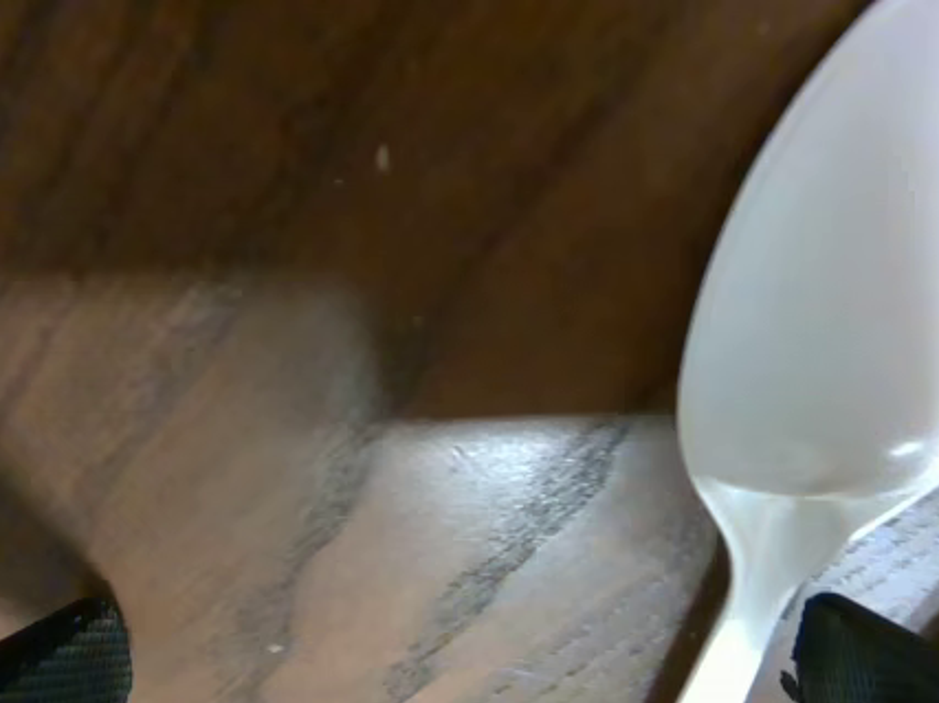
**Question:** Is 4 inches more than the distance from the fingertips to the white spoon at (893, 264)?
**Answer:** Yes

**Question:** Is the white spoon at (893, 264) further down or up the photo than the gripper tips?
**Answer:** Up

